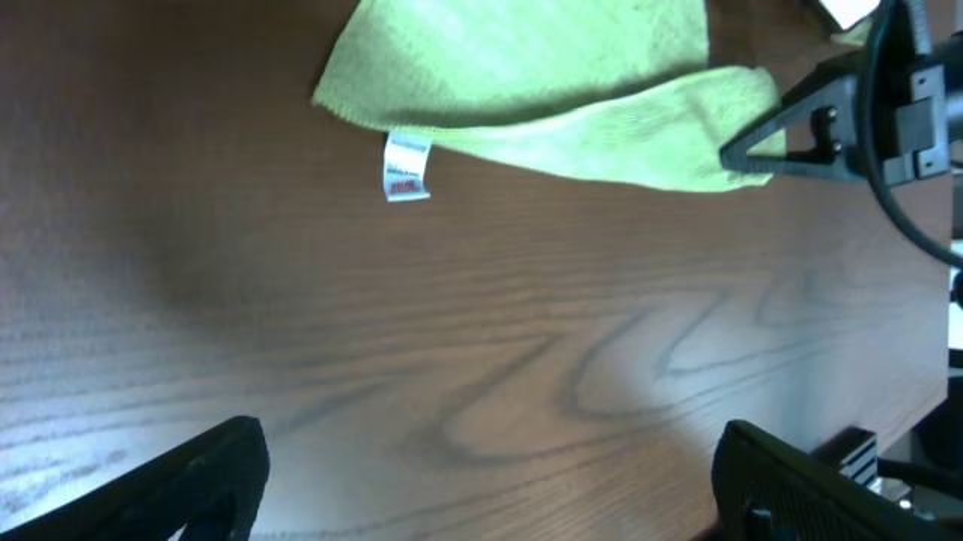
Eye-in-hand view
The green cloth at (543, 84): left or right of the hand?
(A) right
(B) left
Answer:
(A)
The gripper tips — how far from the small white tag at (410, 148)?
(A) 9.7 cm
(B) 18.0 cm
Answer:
(B)
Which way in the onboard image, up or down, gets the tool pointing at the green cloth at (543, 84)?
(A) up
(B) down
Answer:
(A)
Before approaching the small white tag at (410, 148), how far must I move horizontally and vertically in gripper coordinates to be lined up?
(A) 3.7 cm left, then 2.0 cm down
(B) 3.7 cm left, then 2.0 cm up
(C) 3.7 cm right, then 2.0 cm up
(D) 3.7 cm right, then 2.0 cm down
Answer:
(B)
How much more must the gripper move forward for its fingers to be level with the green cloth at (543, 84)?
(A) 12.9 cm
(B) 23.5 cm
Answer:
(B)
